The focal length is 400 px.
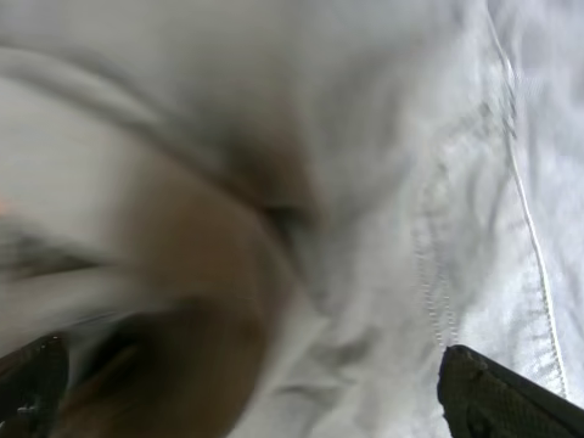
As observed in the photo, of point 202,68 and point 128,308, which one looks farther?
point 128,308

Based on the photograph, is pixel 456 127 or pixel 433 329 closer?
pixel 456 127

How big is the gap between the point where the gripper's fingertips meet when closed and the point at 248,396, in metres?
0.096

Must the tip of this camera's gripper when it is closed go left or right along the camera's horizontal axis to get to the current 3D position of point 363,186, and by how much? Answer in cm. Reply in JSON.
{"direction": "right", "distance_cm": 3.8}

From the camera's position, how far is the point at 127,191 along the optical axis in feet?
0.535

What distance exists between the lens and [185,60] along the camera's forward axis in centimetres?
14.9

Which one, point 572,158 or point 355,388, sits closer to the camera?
point 572,158

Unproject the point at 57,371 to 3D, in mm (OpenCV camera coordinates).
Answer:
(-55, 36, 87)

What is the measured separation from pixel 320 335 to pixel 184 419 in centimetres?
7.0

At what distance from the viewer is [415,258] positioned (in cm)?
17.1

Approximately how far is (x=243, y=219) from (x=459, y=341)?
0.109 metres

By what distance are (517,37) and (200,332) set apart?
0.551ft

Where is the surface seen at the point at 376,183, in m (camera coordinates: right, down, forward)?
(0.033, -0.014, 0.161)

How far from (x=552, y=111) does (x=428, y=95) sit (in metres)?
0.044

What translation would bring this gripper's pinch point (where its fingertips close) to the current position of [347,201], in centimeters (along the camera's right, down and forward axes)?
(3.2, -4.1, 6.9)

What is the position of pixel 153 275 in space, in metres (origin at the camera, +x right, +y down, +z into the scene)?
(-0.062, 0.025, 0.171)

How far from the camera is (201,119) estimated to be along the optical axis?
156mm

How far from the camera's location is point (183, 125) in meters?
0.157

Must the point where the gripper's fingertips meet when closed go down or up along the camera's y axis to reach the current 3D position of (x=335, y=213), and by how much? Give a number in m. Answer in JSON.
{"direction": "up", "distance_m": 0.036}

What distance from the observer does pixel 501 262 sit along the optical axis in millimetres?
169

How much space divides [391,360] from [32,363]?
0.499ft

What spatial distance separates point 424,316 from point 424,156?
71 millimetres

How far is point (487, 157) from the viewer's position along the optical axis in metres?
0.157

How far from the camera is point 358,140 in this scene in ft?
0.513

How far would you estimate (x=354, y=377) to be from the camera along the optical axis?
190 mm
